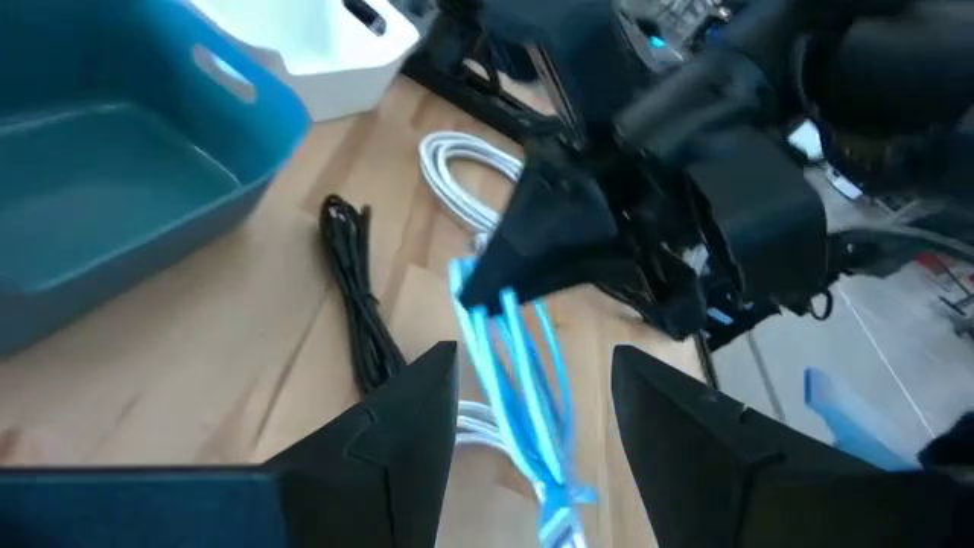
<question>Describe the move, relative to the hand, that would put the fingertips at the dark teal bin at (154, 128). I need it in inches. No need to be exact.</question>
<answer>Left by 9 in / up by 2 in / forward by 9 in</answer>
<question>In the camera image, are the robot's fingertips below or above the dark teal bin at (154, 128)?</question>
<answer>Below</answer>
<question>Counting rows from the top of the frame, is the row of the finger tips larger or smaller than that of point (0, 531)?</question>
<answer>Smaller</answer>
